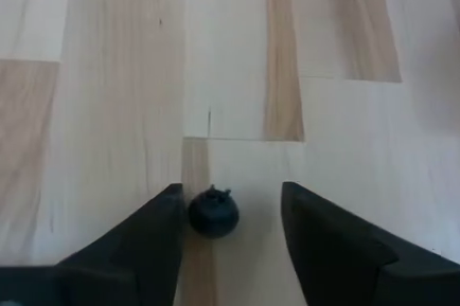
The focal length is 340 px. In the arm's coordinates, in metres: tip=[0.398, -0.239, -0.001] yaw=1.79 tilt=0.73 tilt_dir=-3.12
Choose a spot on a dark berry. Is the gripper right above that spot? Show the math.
Dark berry: pixel (213, 213)
Spot straight below the gripper: (230, 198)
Offset right in the image ≈ -0.006 m
Offset up in the image ≈ -0.006 m
Image right, in the arm's axes = (cos(yaw), sin(yaw)) = (cos(1.79), sin(1.79)) = (-0.217, 0.976)
Image up, in the arm's axes = (-sin(yaw), cos(yaw)) = (-0.976, -0.217)
Move = offset right × image right + offset up × image up = -0.006 × (-0.217, 0.976) + (-0.006) × (-0.976, -0.217) = (0.007, -0.005) m
Target = tip + move = (0.398, -0.239) + (0.007, -0.005) = (0.405, -0.244) m
Length of the move = √(0.007² + (-0.005)²) = 0.009 m
Lined up (within 0.02 m)? 0.009 < 0.02, so yes
